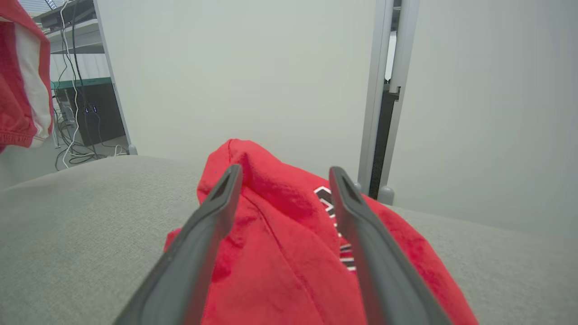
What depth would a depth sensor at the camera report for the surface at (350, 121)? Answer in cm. 56.2 centimeters
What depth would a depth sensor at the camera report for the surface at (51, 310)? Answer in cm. 15.9 centimeters
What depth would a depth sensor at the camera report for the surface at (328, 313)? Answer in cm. 9.0 centimeters
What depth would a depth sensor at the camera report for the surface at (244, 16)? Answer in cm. 58.1 centimeters
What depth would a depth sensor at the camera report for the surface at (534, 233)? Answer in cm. 46.9 centimeters
